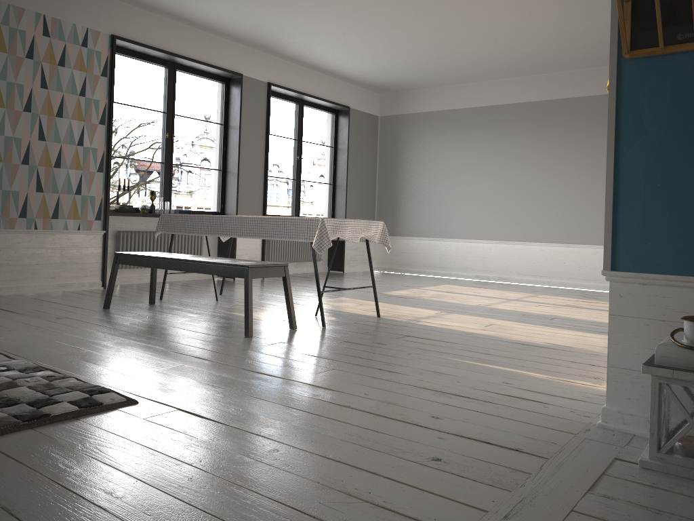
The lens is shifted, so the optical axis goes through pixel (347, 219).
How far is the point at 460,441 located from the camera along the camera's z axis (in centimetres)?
208

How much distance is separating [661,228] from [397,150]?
7.87 meters

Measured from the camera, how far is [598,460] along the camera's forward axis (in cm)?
194

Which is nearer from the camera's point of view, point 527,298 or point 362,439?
point 362,439

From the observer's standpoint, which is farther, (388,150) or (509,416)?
(388,150)

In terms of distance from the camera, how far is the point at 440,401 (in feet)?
8.35

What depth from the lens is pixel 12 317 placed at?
424 cm

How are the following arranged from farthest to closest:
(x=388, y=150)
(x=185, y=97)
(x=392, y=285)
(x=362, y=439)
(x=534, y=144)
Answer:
(x=185, y=97) > (x=388, y=150) > (x=534, y=144) > (x=392, y=285) > (x=362, y=439)

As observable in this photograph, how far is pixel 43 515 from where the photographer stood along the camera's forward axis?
1463 millimetres

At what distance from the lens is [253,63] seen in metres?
7.84

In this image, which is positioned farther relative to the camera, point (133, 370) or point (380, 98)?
point (380, 98)

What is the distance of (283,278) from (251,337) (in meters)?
0.52

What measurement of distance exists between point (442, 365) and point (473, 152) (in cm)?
637

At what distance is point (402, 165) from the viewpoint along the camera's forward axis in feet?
32.5

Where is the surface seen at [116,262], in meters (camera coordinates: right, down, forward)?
(-1.84, 0.35, 4.79)

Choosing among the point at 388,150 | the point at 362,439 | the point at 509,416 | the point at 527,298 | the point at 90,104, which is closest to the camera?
the point at 362,439

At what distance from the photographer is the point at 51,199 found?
5749 mm

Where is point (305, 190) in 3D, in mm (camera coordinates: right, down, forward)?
(-3887, -2720, 55924)

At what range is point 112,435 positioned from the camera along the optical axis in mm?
2011

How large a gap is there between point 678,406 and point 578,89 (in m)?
7.14

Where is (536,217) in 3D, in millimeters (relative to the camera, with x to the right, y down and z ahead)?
(2699, -29, 8545)

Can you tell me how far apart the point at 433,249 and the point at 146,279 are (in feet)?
14.8

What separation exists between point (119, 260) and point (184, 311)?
649mm
